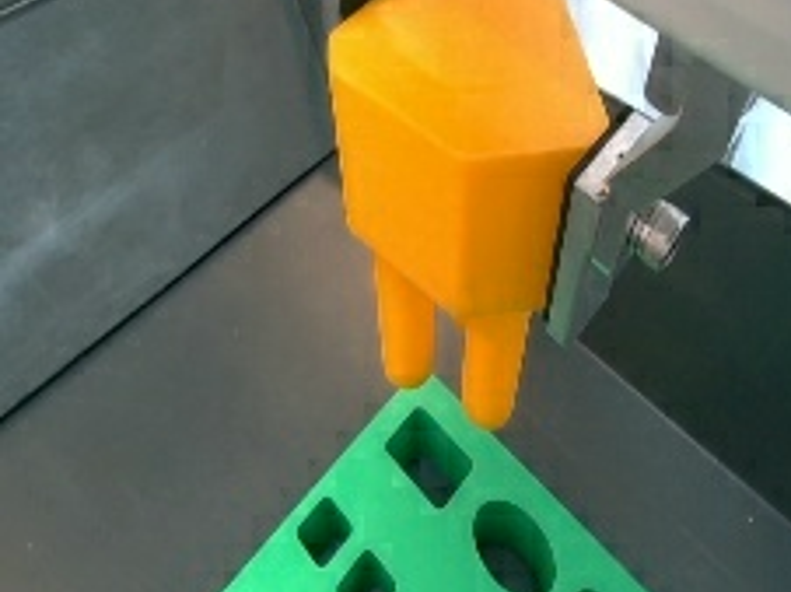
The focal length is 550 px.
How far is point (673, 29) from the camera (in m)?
0.070
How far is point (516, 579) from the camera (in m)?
0.369
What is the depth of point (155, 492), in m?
0.405
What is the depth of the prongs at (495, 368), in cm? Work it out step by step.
True size ~ 1.7 cm
Edge pixels: (465, 364), (520, 373)
Apparent size = sqrt((520 - 465)**2 + (373 - 364)**2) = 56 px
Depth = focal length * true size / apparent size = 550 * 1.7 / 56 = 16.7 cm
